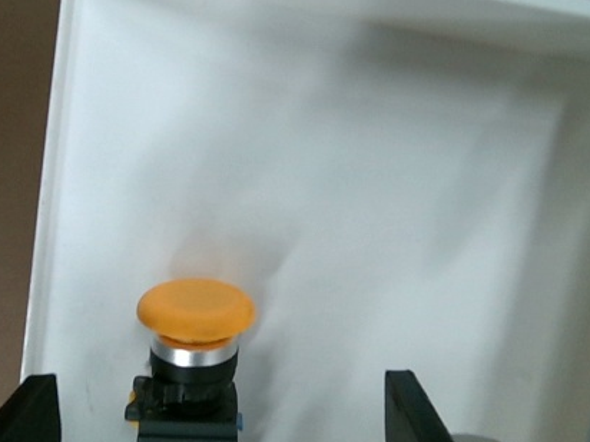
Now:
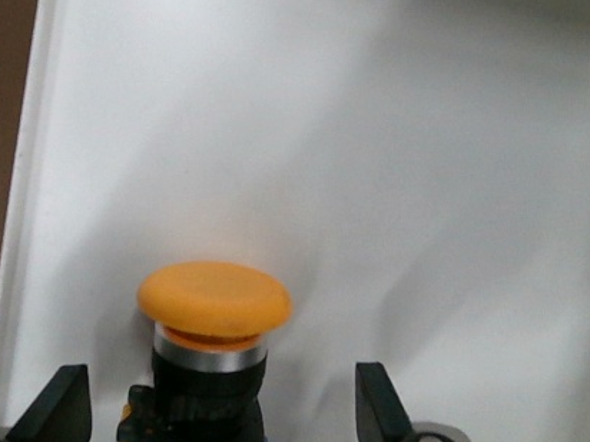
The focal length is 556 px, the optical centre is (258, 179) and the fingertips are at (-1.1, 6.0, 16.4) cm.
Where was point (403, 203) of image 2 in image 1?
[346, 222]
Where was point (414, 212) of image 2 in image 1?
[355, 228]
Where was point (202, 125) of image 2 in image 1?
[184, 171]
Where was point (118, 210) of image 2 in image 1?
[122, 240]
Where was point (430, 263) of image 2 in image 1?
[370, 267]
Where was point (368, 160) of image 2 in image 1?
[317, 191]
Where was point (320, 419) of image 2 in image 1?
[286, 397]
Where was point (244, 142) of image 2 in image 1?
[217, 183]
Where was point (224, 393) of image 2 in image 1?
[205, 381]
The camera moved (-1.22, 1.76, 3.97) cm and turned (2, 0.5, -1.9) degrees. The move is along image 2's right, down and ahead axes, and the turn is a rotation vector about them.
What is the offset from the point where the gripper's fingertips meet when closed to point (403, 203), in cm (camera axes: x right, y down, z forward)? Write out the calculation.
Same point in image 1: (346, 222)
Lens distortion: small
Corrected for the turn = (346, 222) rotated by (-2, -0.5, 1.9) degrees = (340, 244)
Disparity in x = 340 - 403 = -63 px
Pixels from centre = 340 - 258 = 82 px
Depth = (focal length · move right - pixels from centre · move ahead) / disparity = (556 · (-1.22) - 82 · 3.97) / (-63) = (-678.32 - 325.54) / (-63) = -1003.86 / (-63) = 15.9 cm
Right of the camera = (x - centre x) · depth / focal length = (403 - 258) · 15.9 / 556 = 4.1 cm
Down from the camera = (y - centre y) · depth / focal length = (203 - 179) · 15.9 / 556 = 0.7 cm
Offset = (right, down, depth) - fingertips = (4.1, 0.7, 15.9) - (-1.1, 6.0, 16.4) = (5.2, -5.3, -0.5) cm
Between the fingers? no
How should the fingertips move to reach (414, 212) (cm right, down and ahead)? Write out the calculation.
Same point in image 1: (355, 228)
Lens distortion: small
Corrected for the turn = (355, 228) rotated by (-2, -0.5, 1.9) degrees = (348, 251)
Disparity in x = 348 - 414 = -66 px
Pixels from centre = 348 - 258 = 90 px
Depth = (focal length · move right - pixels from centre · move ahead) / disparity = (556 · (-1.22) - 90 · 3.97) / (-66) = (-678.32 - 357.3) / (-66) = -1035.62 / (-66) = 15.7 cm
Right of the camera = (x - centre x) · depth / focal length = (414 - 258) · 15.7 / 556 = 4.4 cm
Down from the camera = (y - centre y) · depth / focal length = (212 - 179) · 15.7 / 556 = 0.9 cm
Offset = (right, down, depth) - fingertips = (4.4, 0.9, 15.7) - (-1.1, 6.0, 16.4) = (5.5, -5.1, -0.7) cm
Between the fingers? no
